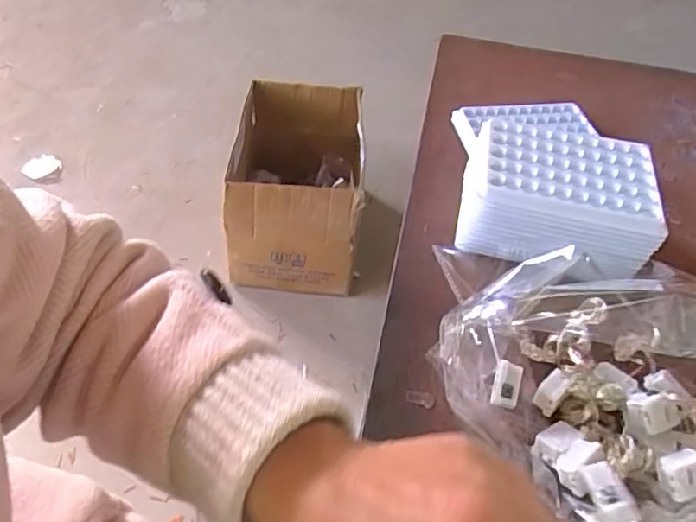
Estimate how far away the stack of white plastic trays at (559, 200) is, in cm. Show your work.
Opposite edges: (455, 230), (668, 231)
Physical size ≈ 16.7 cm
Size in the image = √((668 - 455)² + (231 - 230)²) = 213 px
Focal length ≈ 580 px
Depth = focal length · physical size / size in the image = 580 · 16.7 / 213 = 45.5 cm
